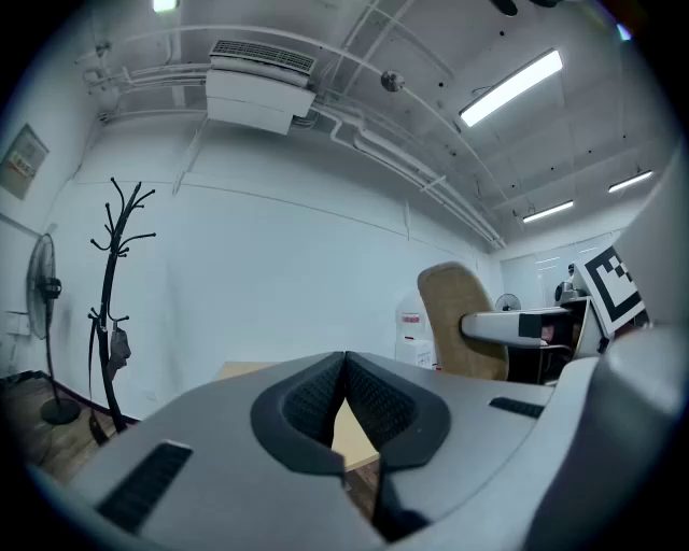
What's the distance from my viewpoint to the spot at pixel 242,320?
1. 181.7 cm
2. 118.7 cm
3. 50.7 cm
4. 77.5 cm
2. 118.7 cm
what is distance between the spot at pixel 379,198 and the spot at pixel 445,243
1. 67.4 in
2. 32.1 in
1. 67.4 in
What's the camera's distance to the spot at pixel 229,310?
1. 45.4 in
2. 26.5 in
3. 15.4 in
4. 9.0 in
1. 45.4 in
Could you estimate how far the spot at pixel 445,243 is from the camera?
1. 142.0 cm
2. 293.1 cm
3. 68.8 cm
2. 293.1 cm
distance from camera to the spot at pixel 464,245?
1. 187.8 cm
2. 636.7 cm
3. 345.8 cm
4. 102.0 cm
3. 345.8 cm
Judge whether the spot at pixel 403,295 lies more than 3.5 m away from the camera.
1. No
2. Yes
1. No
